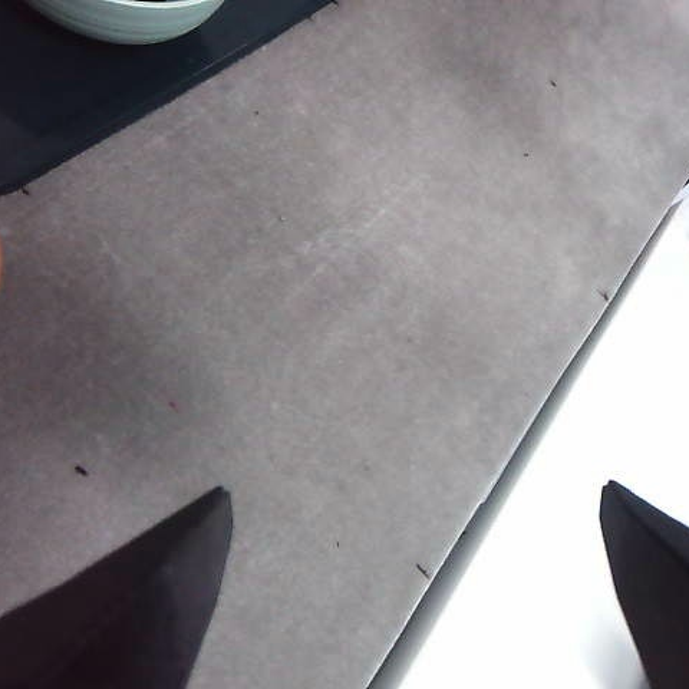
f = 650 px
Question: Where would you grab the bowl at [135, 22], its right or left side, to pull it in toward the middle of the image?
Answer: right

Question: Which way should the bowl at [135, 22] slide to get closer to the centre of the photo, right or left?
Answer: right

